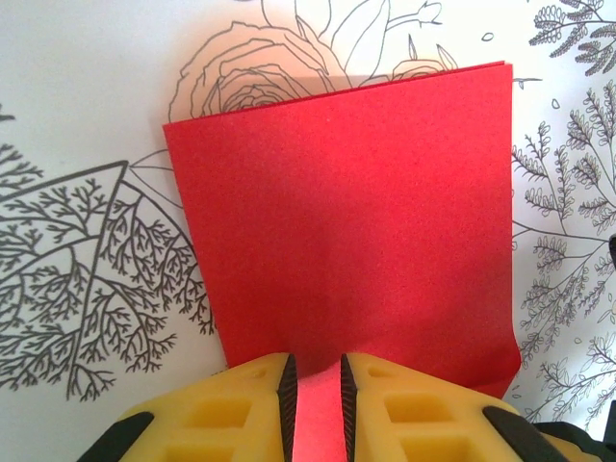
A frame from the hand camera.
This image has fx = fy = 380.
Of the two, the spot at column 281, row 111 and the spot at column 460, row 295, which one is farther back?
spot at column 460, row 295
What depth would a depth sensor at the camera report for the paper located at column 346, row 232 (inches)? Leave out the unit.
3.6
How much extra distance from the camera does the spot at column 437, row 247 have compared with the spot at column 370, row 368 (inches)? Leave out the unit.
1.0
Please verify whether the lens is less than 6 in from the spot at column 152, row 162.
yes
